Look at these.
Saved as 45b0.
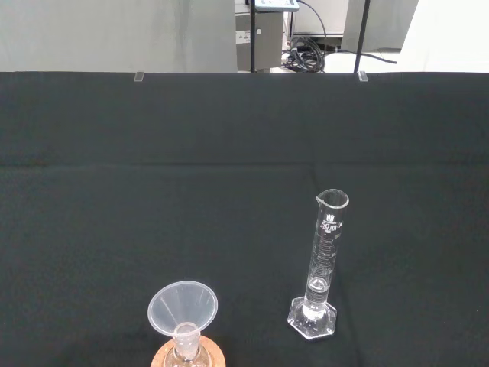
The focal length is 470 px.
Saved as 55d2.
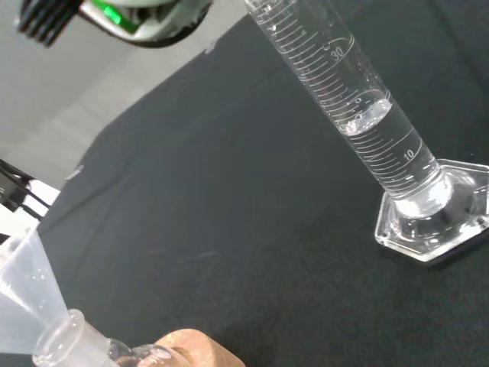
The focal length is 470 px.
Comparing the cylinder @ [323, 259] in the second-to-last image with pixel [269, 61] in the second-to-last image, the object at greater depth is pixel [269, 61] in the second-to-last image.
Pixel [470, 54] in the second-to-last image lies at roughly 145.6 centimeters from the camera.
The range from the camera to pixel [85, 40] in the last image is 178.2 centimeters.
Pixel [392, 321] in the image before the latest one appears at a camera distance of 57.4 centimeters.
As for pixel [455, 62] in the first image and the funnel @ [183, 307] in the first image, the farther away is pixel [455, 62] in the first image.
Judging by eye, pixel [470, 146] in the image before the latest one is 85.7 centimeters from the camera.
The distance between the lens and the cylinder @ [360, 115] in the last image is 19.3 centimeters.
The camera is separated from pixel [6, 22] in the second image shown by 176.7 centimeters.
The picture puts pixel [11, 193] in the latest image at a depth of 341.2 centimeters.
